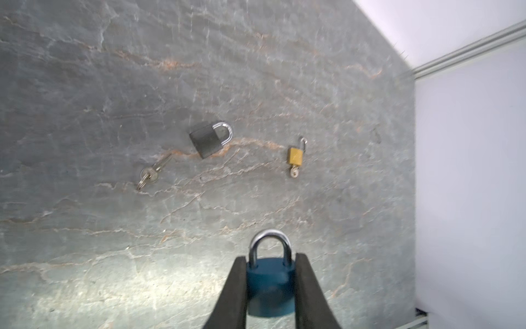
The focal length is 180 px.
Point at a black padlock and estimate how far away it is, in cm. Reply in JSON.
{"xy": [207, 142], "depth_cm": 22.1}
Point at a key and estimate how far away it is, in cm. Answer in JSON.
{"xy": [150, 172], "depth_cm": 20.0}
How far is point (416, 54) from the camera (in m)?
0.616
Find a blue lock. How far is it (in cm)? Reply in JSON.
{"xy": [271, 273], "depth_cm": 8.2}
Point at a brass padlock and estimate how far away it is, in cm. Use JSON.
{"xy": [294, 152], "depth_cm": 30.0}
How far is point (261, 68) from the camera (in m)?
0.290
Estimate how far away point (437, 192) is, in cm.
54.1
